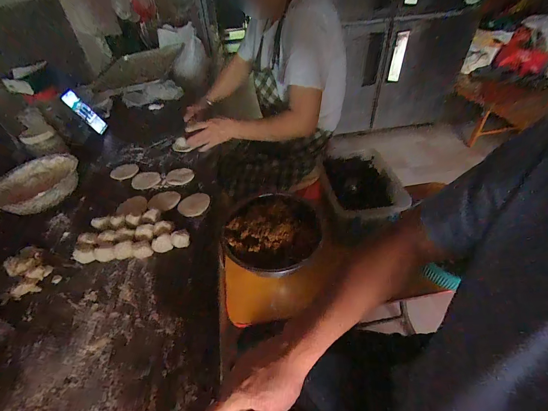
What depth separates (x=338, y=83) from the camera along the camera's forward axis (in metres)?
0.912

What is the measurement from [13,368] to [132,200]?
414mm

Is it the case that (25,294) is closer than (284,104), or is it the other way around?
(25,294)

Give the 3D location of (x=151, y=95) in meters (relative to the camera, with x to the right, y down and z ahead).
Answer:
(-0.586, -0.527, 1.304)

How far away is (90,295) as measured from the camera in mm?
537

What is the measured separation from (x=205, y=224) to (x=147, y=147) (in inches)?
16.91

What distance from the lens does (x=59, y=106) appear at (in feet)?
3.170

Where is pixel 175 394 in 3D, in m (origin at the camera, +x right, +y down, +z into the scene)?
(-0.144, 0.277, 0.400)

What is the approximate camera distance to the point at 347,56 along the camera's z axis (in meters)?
0.845

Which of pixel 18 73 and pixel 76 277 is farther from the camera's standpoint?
pixel 18 73

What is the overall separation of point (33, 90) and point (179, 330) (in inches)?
38.72

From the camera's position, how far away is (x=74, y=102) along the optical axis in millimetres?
1006

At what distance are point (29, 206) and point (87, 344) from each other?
0.460m

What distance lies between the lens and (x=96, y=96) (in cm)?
127.0

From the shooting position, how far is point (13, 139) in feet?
2.829

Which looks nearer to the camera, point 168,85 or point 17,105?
point 17,105

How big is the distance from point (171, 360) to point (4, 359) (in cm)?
28.6

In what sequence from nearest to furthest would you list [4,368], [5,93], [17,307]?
[4,368] < [17,307] < [5,93]

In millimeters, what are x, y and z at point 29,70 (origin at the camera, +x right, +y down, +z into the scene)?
(-791, -435, 882)

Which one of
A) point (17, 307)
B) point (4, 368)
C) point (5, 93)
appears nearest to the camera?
point (4, 368)

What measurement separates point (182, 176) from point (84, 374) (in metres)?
0.504

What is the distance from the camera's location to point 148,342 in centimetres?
46.0

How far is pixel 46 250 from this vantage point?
61.8 centimetres
